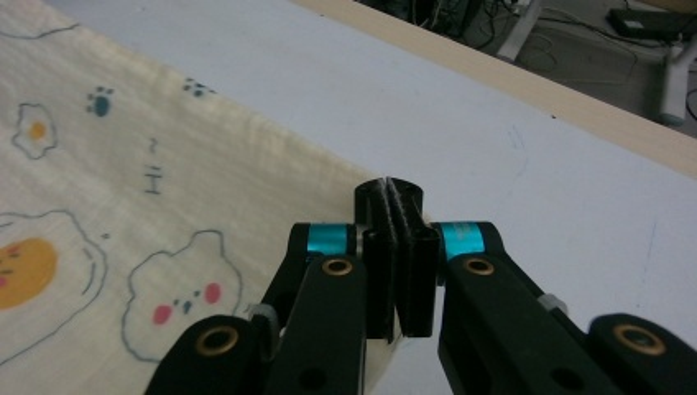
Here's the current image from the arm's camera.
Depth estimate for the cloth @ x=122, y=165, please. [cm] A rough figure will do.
Its depth is about 17 cm.

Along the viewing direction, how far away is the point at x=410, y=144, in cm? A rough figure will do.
21 cm, roughly.

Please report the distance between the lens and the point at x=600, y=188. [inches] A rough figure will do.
Depth: 8 in.

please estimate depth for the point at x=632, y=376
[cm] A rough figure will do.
Around 5 cm.

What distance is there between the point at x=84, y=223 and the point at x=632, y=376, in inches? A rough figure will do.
Approximately 8 in.

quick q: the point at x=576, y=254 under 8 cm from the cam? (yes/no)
No.

